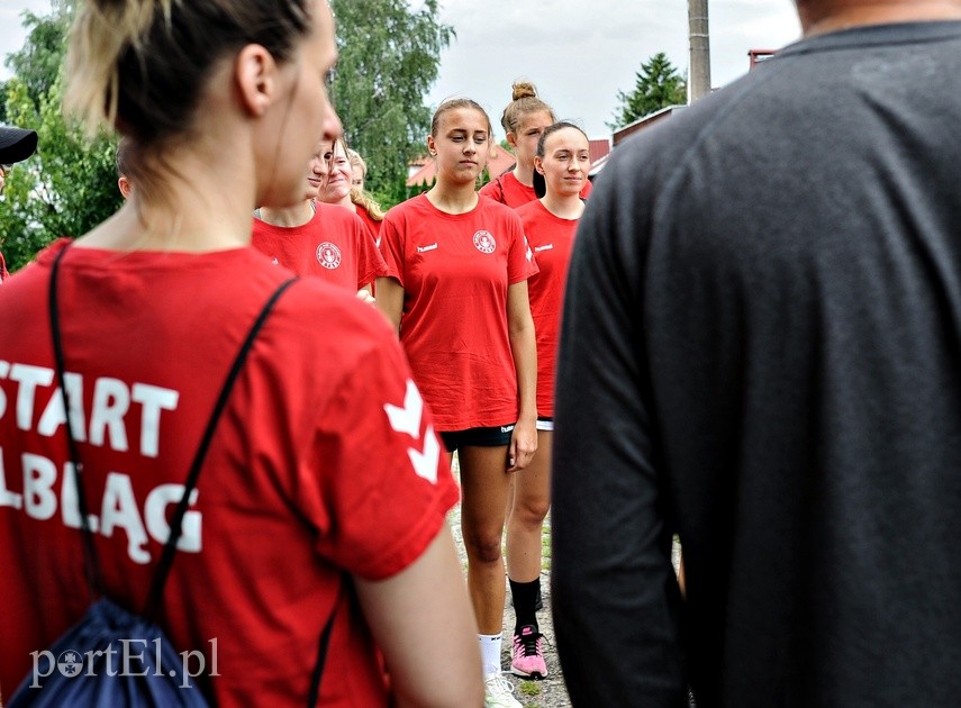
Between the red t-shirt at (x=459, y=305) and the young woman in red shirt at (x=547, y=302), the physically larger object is the young woman in red shirt.
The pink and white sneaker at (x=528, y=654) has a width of 0.09 m.
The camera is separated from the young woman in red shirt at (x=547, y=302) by 4.93 m.
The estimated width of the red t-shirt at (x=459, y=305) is 0.40 m.
